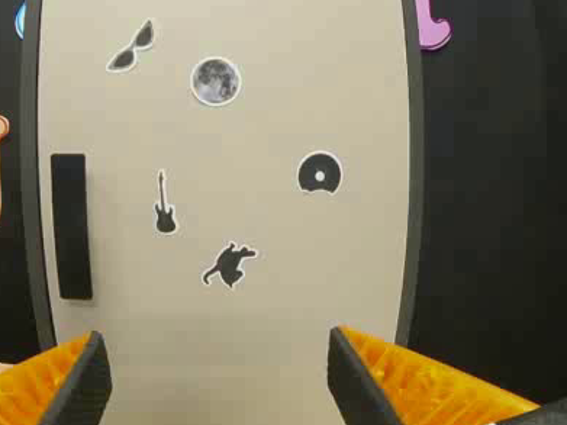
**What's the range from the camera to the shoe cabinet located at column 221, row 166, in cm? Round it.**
38 centimetres

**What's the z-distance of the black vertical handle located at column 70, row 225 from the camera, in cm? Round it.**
35 centimetres

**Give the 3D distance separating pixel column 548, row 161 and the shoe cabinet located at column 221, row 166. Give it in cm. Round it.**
103 centimetres

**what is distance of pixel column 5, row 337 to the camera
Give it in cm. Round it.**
87 centimetres

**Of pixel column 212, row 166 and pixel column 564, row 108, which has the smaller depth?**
Pixel column 212, row 166

